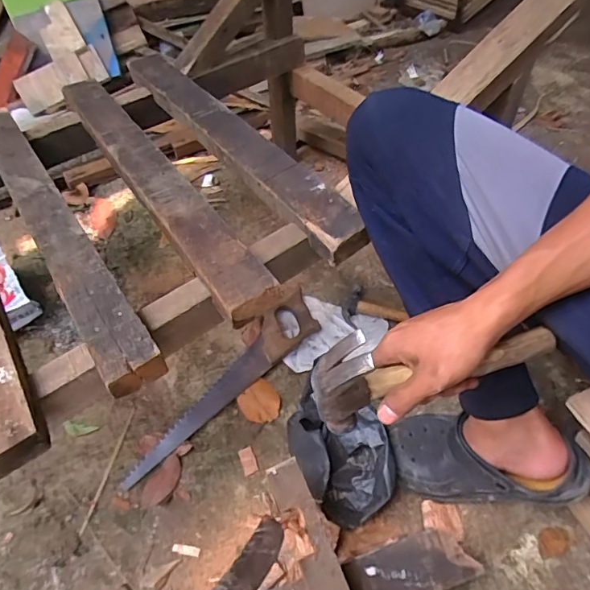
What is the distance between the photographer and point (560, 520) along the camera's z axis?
0.668m

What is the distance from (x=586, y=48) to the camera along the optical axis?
161.7cm

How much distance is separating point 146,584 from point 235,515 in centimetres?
13.6

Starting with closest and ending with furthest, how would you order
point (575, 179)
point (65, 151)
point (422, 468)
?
point (575, 179) < point (422, 468) < point (65, 151)

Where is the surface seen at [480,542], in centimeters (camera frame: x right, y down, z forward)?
(25.2, 33.3, 66.1)

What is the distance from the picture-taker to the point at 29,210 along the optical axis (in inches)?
23.81

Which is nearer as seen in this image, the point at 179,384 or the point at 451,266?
the point at 451,266

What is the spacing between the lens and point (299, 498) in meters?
0.548

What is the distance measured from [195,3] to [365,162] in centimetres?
128.6

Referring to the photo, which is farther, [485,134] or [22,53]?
[22,53]

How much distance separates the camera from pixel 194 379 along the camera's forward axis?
0.824 m

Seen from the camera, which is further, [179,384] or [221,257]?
[179,384]

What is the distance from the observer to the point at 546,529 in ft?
2.176

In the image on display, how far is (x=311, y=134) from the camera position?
1.205m

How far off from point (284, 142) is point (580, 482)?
37.55 inches

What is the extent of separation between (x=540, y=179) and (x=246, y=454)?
0.557 metres

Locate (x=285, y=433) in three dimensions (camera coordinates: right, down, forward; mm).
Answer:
(-15, 216, 760)

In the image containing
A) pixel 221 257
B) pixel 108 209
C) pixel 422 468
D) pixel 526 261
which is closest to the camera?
pixel 526 261

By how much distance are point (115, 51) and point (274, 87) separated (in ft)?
1.867

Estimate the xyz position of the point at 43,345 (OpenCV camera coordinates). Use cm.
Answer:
(-47.0, 9.2, 89.0)

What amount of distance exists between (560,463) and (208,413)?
50.2cm

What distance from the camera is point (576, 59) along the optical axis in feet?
5.280

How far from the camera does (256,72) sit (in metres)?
0.941
